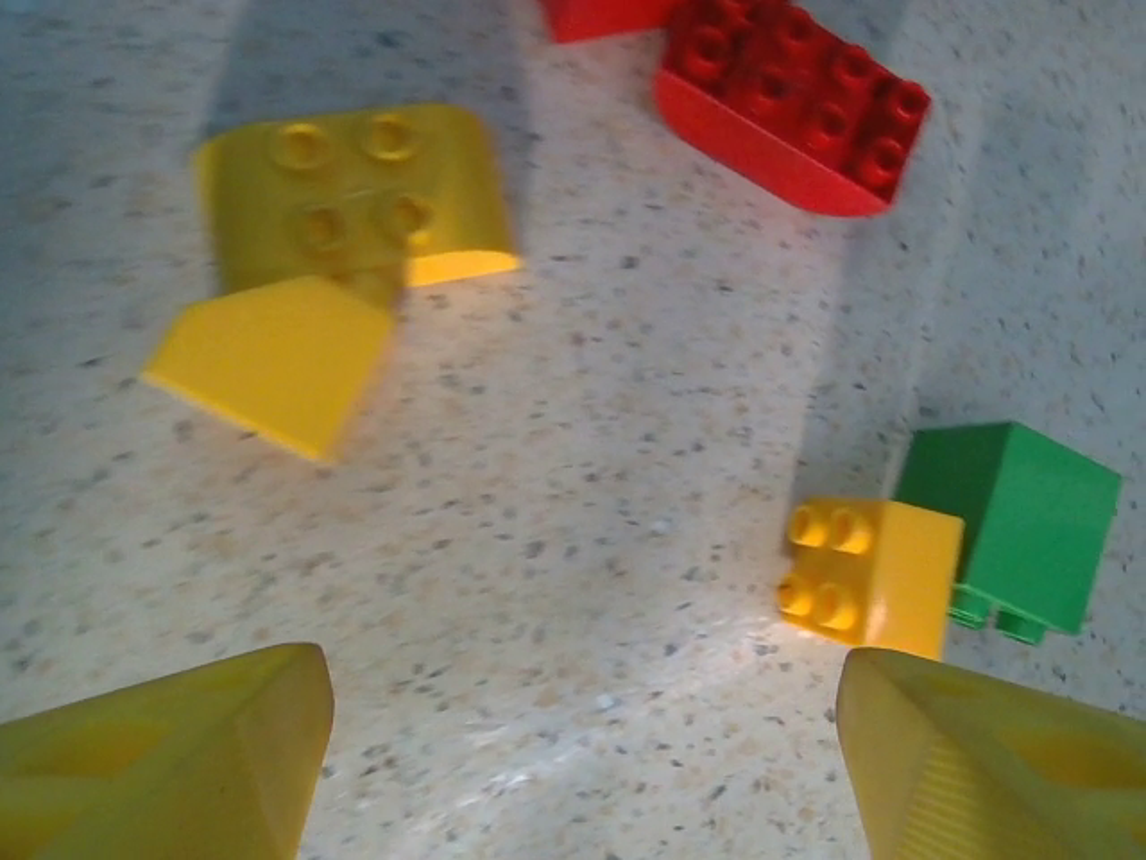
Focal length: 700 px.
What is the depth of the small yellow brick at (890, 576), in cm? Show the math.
Physical size ≈ 3.5 cm
Endpoints: (791, 561), (954, 586)
Size in pixels = √((954 - 791)² + (586 - 561)²) = 165 px
Distance from the camera = focal length · physical size / size in pixels = 700 · 3.5 / 165 = 14.8 cm
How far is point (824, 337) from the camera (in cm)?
17.7
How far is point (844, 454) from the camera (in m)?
0.175
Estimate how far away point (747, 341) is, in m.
0.172
